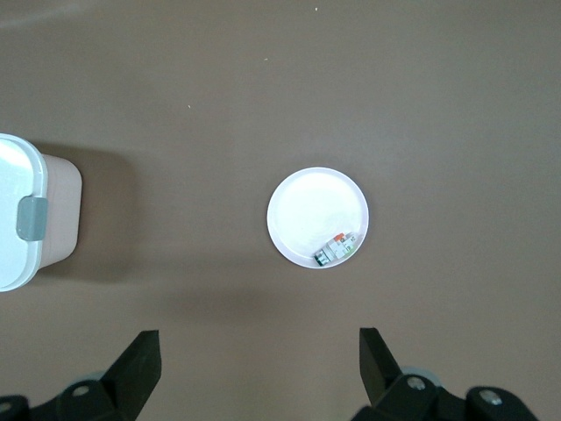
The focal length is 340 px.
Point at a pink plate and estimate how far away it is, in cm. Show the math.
Location: (303, 211)
Opposite edges: (282, 182), (353, 253)
Size in pixels = √((353 − 282)² + (253 − 182)²) = 100 px
True size ≈ 18.4 cm
Distance from the camera = focal length × true size ÷ size in pixels = 340 × 18.4 ÷ 100 = 62.6 cm
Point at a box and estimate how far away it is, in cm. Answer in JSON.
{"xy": [26, 218], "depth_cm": 49.8}
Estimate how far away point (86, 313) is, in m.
0.67
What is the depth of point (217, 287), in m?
0.65
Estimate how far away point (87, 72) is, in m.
0.65
